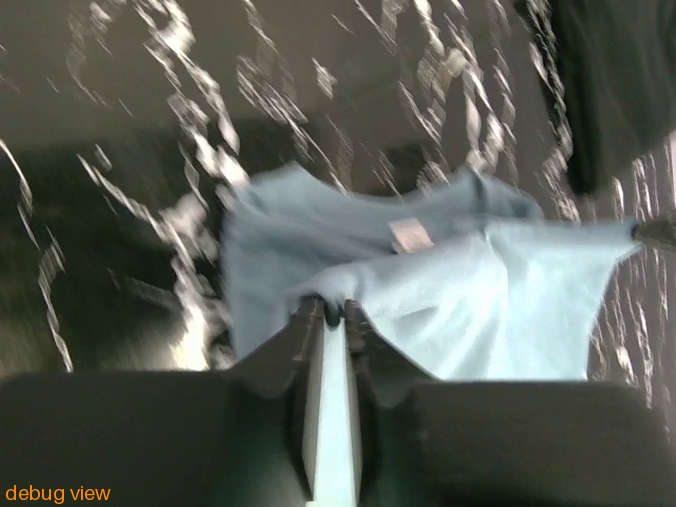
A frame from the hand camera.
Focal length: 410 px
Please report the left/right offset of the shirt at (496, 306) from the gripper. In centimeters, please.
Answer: right: 10.1
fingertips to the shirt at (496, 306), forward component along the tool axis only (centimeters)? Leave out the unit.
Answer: 6.3
